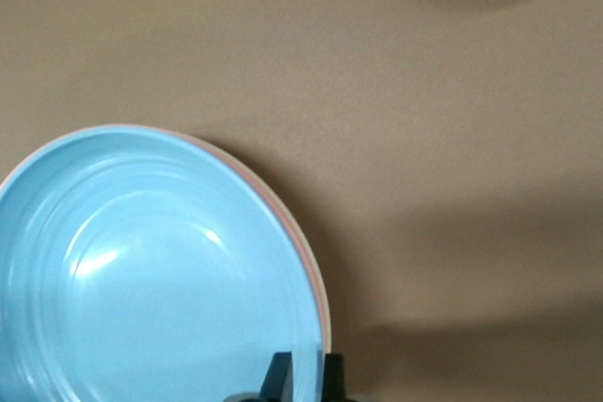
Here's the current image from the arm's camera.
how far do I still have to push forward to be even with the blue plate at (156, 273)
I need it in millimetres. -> about 63 millimetres
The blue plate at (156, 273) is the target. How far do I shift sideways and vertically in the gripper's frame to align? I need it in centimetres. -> left: 8.7 centimetres, up: 2.9 centimetres
